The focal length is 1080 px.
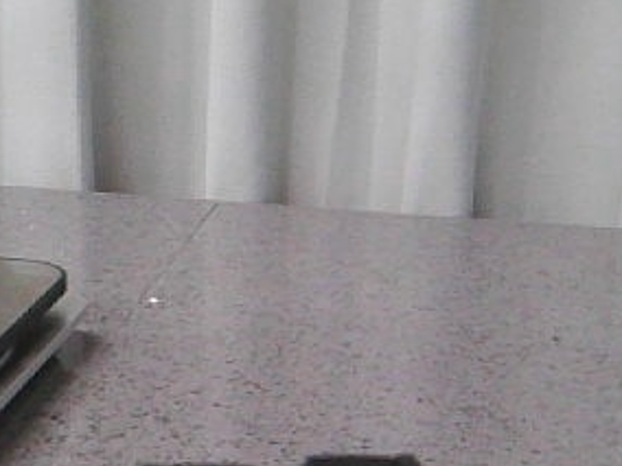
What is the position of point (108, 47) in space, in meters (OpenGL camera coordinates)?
(-0.138, 0.127, -0.730)

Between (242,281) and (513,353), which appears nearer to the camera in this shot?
(513,353)

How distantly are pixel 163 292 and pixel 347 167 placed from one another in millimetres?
227

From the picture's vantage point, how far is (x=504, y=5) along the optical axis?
69.5cm

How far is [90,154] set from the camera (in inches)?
29.13

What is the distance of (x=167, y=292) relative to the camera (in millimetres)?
547

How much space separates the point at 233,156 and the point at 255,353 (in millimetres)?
278

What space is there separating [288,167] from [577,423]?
0.360m

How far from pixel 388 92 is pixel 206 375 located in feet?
1.049

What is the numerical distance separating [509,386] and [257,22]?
1.120 ft

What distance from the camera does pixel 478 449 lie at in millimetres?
397

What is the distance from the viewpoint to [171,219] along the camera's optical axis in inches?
26.85

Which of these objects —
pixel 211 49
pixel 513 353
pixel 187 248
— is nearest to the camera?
pixel 513 353

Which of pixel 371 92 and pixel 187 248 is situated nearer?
pixel 187 248

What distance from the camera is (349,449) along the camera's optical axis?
1.282 feet

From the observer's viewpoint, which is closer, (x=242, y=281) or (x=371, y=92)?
(x=242, y=281)

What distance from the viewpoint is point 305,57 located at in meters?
0.723

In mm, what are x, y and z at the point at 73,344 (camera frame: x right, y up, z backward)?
(-105, -50, -473)

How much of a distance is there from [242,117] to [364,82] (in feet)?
0.278

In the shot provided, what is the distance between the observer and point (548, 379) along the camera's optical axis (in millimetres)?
463

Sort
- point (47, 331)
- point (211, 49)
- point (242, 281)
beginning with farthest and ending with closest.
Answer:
point (211, 49)
point (242, 281)
point (47, 331)

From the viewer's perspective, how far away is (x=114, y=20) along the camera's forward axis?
0.728 meters

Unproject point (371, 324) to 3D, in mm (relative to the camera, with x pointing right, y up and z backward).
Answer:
(29, -44, -517)
